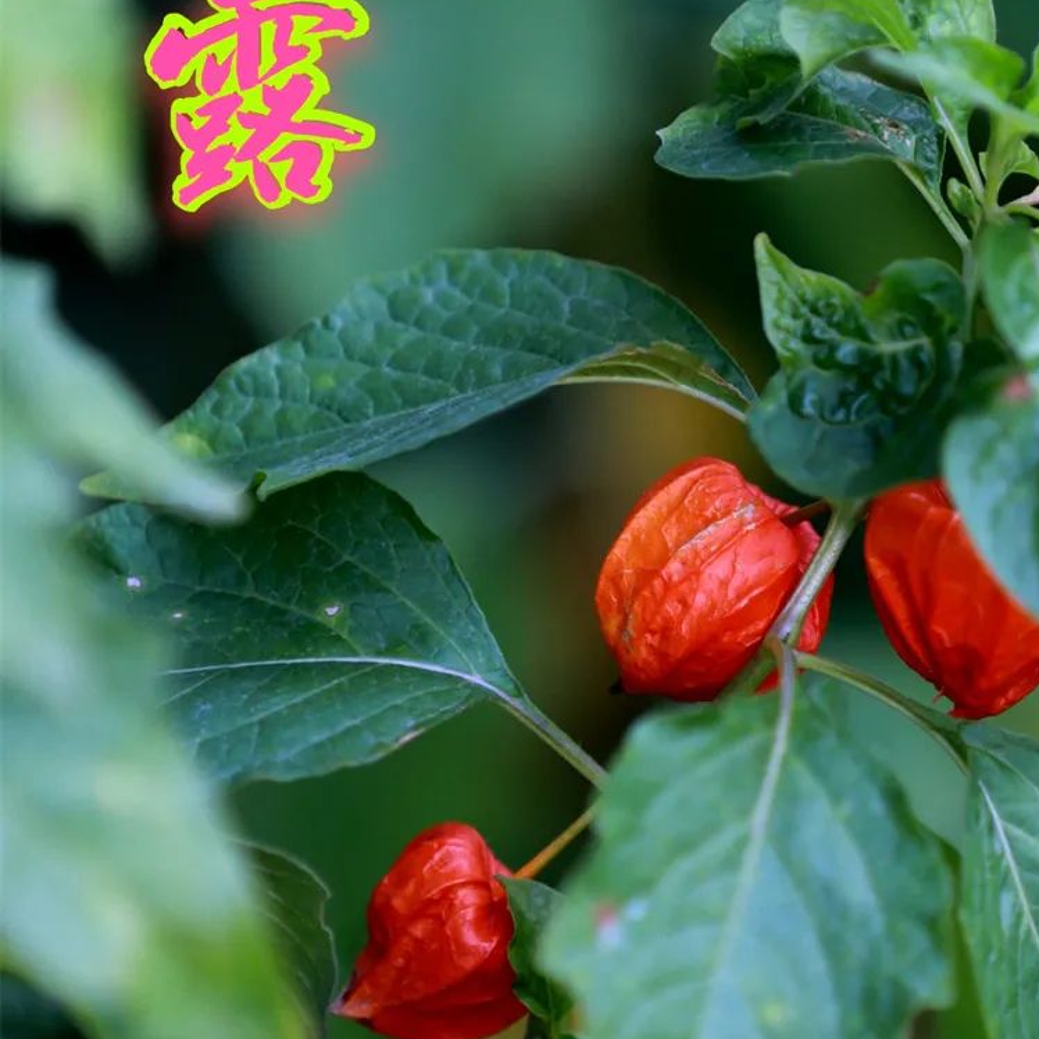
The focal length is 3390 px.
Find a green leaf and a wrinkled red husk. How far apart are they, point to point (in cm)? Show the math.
Green leaf: at (439, 364), depth: about 58.0 cm
Wrinkled red husk: at (702, 581), depth: about 54.6 cm
Gap in the image plane: about 5.9 cm
Depth gap = 58.0 - 54.6 = 3.4 cm
Total distance = sqrt(gap in the image plane^2 + depth gap^2) = sqrt(5.9^2 + 3.4^2) = 6.8 cm
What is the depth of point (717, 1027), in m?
0.457
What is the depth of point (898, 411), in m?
0.520
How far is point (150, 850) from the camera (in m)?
0.416
